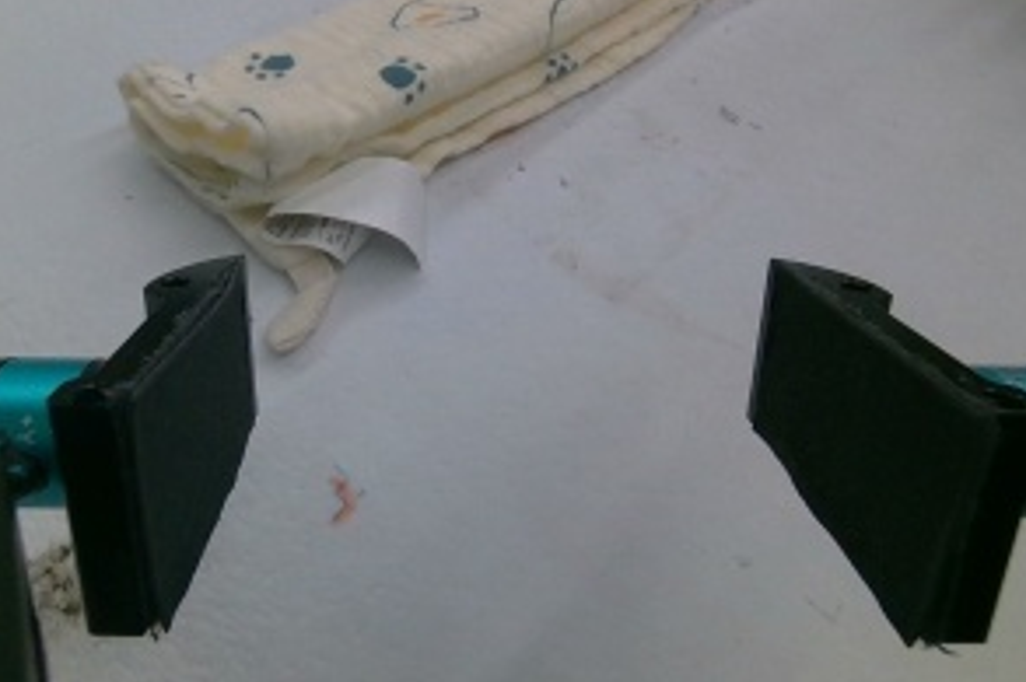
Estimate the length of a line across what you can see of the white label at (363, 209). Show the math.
True size ≈ 4.0 cm
Edge pixels: (278, 205), (422, 212)
Apparent size = √((422 − 278)² + (212 − 205)²) = 144 px
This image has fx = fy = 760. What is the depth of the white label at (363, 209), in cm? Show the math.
Depth = focal length × true size / apparent size = 760 × 4.0 / 144 = 21.1 cm
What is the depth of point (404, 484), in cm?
17.0
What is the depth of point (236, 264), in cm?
10.1
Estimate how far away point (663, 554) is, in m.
0.164
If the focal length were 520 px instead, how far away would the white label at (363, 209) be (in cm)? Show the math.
Depth = focal length × true size / apparent size = 520 × 4.0 / 144 = 14.4 cm
